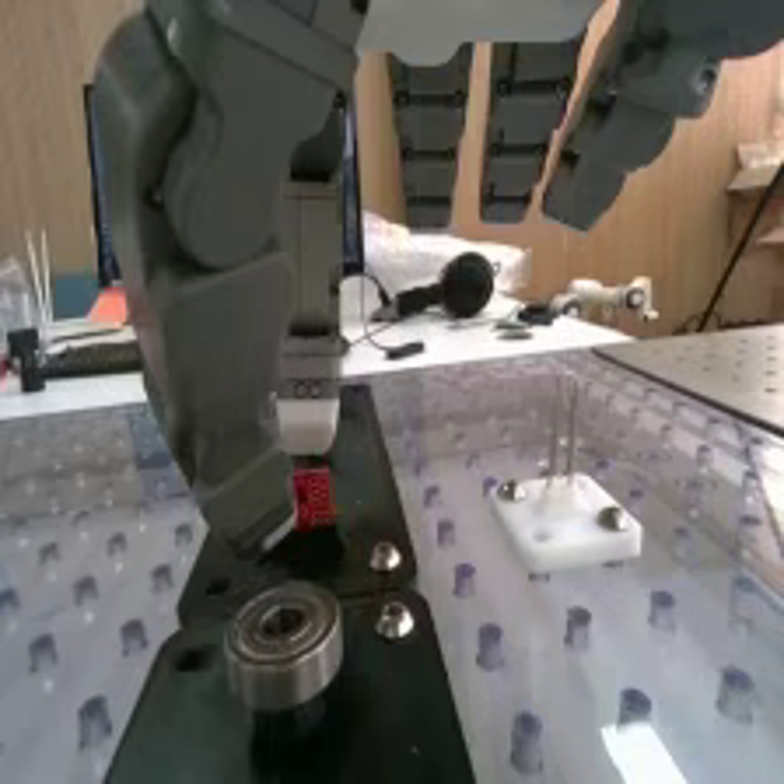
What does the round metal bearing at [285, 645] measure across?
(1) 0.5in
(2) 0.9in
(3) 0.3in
(2)
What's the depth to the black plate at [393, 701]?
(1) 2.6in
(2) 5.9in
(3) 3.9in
(3)
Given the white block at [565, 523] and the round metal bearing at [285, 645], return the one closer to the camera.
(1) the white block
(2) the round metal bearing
(2)
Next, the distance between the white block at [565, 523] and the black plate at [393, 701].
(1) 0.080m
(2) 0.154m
(1)
